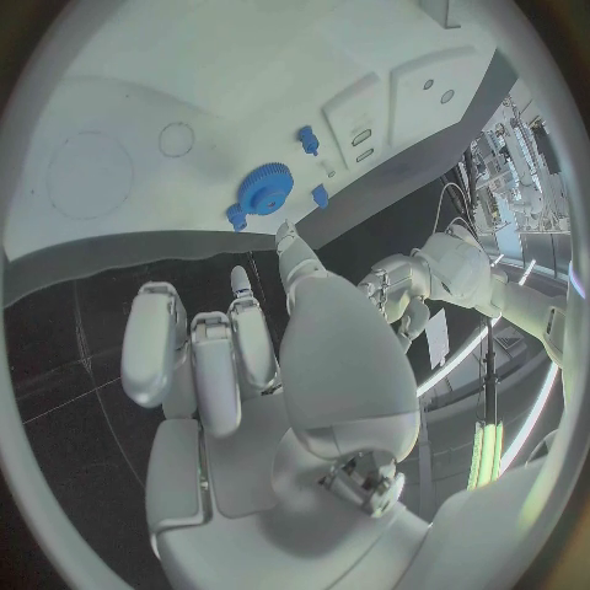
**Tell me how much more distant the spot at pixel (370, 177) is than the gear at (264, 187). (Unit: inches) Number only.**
4.4

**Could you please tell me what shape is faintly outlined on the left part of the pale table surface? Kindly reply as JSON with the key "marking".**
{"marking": "circle"}

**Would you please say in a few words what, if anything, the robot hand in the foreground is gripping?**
It doesn't appear to be gripping anything.

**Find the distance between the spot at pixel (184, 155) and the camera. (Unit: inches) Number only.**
3.3

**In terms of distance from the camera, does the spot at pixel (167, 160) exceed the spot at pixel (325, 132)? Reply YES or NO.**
NO

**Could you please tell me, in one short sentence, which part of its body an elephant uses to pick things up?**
An elephant uses its trunk to pick things up.

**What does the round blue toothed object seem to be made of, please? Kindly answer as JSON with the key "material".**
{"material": "plastic"}

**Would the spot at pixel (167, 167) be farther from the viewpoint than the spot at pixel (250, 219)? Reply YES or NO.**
NO

